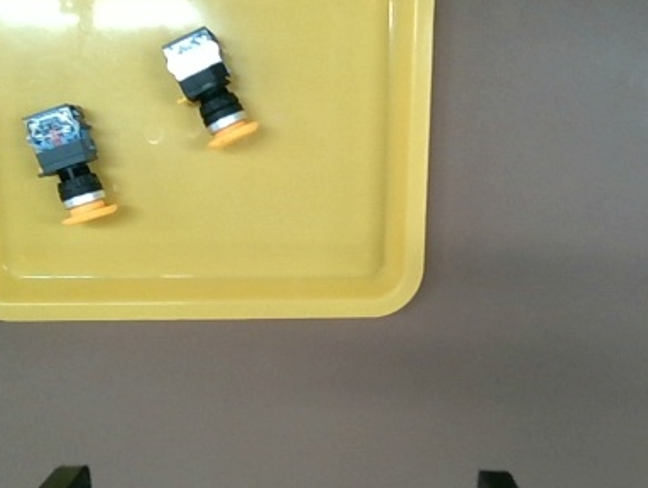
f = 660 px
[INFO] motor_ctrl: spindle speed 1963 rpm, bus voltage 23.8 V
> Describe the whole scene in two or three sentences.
A yellow tray with a raised rim and rounded corner sits on a plain grey-brown surface, filling the upper left of the view. Two similar push-button switches with dark bodies and orange mushroom-shaped heads lie on it. Two dark tips, probably the gripper's fingers, poke in at the bottom edge.
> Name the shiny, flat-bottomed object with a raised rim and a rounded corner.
A yellow tray
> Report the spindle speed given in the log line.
The spindle speed is 1963 rpm.
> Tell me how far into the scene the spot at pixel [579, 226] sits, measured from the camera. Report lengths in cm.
50.6
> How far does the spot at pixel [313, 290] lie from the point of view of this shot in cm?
49.3
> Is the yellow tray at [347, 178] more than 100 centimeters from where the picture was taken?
no
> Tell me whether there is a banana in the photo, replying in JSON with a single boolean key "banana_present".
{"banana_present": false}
